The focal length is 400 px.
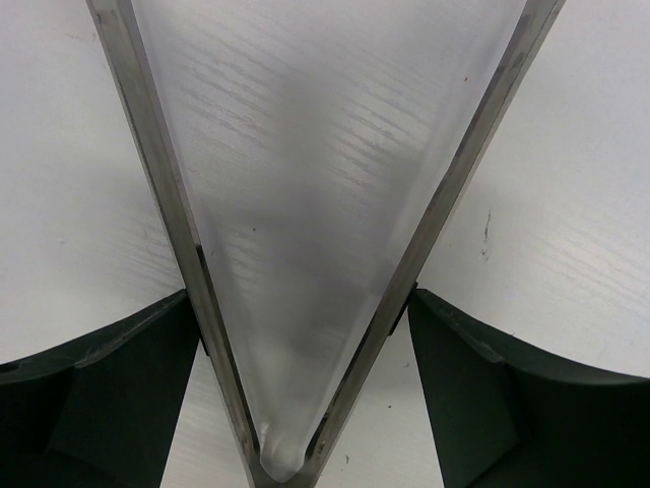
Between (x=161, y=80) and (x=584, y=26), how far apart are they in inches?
5.35

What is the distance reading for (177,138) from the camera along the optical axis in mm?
132

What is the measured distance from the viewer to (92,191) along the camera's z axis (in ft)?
0.448

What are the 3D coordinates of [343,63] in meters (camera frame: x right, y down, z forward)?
(0.007, -0.060, 0.126)

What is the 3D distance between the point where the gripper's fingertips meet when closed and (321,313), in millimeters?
10

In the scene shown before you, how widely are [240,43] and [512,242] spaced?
0.117m

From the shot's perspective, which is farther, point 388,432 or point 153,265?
point 388,432

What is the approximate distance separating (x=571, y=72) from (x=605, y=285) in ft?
0.268

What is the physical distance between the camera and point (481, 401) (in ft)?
0.269

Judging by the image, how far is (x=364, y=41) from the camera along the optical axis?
0.408 ft

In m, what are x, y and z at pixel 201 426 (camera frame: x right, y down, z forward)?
(-0.051, 0.076, 0.169)

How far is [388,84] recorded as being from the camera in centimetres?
12.9

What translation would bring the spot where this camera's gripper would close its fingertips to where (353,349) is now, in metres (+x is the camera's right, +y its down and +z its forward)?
(0.019, 0.023, 0.010)

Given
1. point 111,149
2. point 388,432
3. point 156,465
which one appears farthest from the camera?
point 388,432

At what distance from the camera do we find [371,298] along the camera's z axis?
0.152 metres

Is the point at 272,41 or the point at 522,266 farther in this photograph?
the point at 522,266

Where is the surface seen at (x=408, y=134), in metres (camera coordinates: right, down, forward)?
(0.030, -0.039, 0.134)

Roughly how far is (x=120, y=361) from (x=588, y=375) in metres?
0.094

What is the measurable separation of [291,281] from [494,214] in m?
0.078

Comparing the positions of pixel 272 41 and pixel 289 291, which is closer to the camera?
pixel 272 41

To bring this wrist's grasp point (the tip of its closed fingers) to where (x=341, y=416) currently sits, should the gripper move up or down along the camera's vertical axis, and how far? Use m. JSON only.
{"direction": "down", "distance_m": 0.054}

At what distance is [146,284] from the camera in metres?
0.148

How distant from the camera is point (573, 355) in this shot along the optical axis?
0.537 feet

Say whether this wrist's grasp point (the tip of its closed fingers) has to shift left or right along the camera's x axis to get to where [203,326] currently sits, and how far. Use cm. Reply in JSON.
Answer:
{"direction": "left", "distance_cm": 4.0}

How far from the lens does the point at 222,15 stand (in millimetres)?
121

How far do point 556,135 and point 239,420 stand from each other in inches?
6.47

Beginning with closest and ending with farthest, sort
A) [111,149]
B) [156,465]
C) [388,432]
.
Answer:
[156,465]
[111,149]
[388,432]
